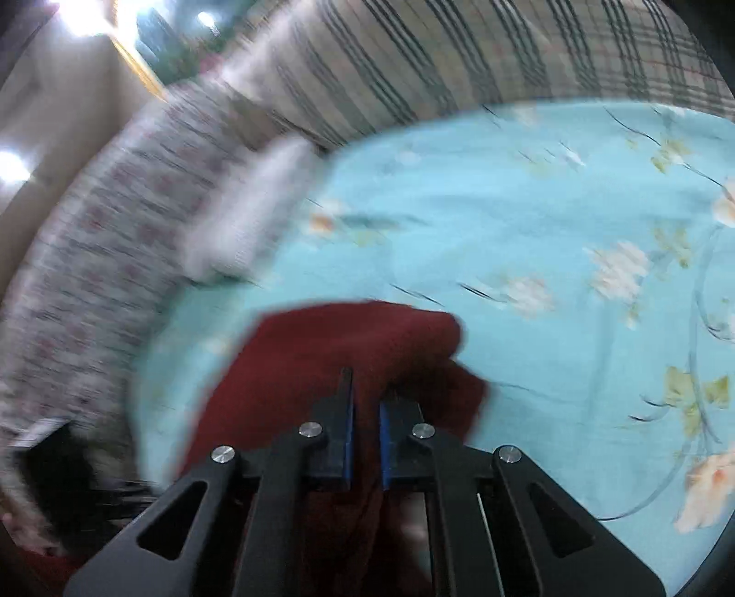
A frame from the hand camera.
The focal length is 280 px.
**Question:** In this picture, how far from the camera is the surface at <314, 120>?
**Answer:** 46.5cm

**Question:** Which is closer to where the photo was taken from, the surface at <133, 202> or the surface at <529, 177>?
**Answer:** The surface at <529, 177>

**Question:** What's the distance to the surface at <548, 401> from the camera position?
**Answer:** 14.9cm

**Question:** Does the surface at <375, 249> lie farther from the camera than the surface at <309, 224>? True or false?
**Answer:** False

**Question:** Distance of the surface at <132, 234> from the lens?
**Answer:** 42.1cm

